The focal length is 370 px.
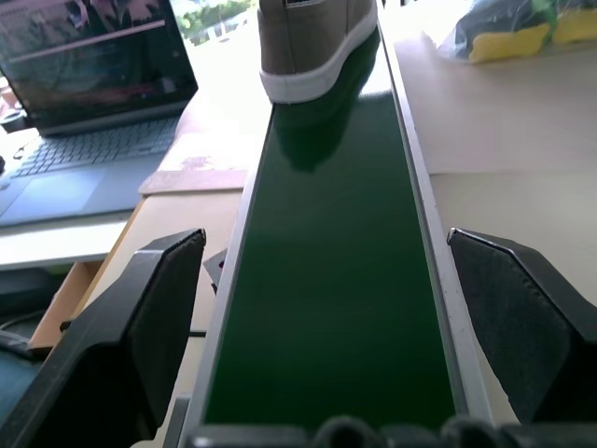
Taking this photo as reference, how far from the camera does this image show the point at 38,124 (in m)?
0.543

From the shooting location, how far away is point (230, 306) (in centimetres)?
12.9

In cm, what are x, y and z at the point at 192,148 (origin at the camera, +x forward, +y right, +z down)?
(30.1, -8.6, -6.3)

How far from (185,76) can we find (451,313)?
467 mm

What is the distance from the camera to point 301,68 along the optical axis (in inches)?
8.70

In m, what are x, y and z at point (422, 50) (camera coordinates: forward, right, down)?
(0.411, 0.142, -0.198)

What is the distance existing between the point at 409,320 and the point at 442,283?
0.058 ft

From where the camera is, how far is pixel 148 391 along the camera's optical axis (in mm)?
65

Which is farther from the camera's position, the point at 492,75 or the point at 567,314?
the point at 492,75

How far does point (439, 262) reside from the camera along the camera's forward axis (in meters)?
0.123

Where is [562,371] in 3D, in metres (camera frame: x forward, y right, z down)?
(0.061, 0.045, 0.025)

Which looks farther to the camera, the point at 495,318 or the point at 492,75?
the point at 492,75

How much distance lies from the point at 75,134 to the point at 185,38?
0.216 metres

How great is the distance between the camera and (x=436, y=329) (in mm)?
107

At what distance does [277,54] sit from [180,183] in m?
0.115

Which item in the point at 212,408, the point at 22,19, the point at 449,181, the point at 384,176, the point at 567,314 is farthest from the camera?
the point at 22,19

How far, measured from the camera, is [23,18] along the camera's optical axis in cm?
46.3

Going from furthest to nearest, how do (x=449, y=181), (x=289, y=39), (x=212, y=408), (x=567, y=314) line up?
(x=449, y=181) > (x=289, y=39) > (x=212, y=408) > (x=567, y=314)

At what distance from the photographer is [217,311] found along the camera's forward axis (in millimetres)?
128

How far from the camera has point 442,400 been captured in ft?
0.308

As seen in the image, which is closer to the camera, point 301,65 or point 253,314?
point 253,314

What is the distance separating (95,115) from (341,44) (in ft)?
1.409

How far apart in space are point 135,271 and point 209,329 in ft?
0.188
